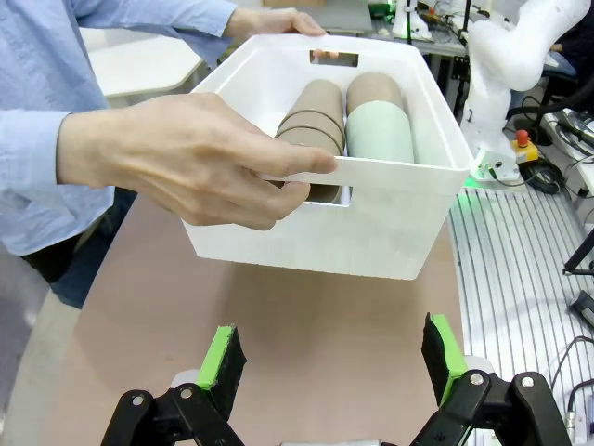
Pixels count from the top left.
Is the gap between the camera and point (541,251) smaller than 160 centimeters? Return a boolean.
True

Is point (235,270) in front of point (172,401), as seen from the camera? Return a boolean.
False

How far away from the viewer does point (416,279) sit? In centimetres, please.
49.3 centimeters

